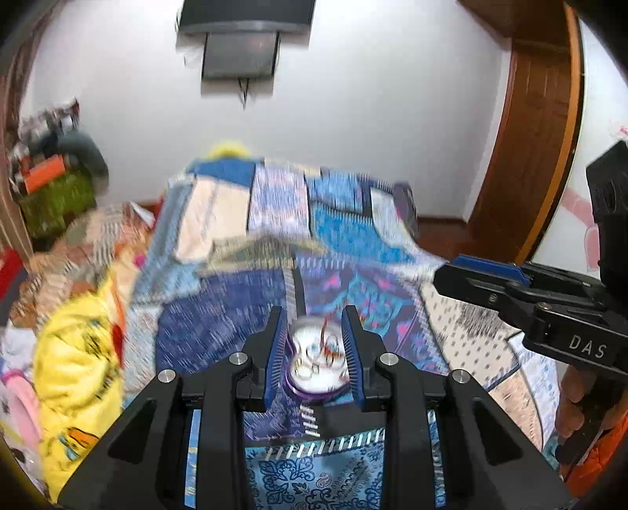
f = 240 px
distance pixel (x=368, y=306) to the purple-rimmed white dish @ (x=309, y=393): 16.1 cm
pixel (x=319, y=215) depth (from camera): 68.6 cm
pixel of the screen: (x=239, y=51)
range to pixel (x=299, y=223): 64.4 cm
